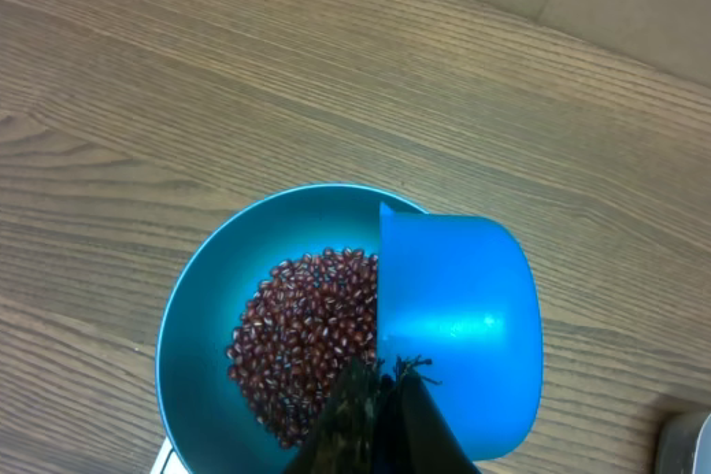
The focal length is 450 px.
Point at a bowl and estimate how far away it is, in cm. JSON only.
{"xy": [311, 218], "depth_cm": 26.0}
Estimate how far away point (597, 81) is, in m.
0.402
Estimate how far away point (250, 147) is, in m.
0.345
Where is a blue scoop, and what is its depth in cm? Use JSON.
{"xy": [458, 303], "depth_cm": 11.4}
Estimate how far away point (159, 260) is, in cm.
31.4
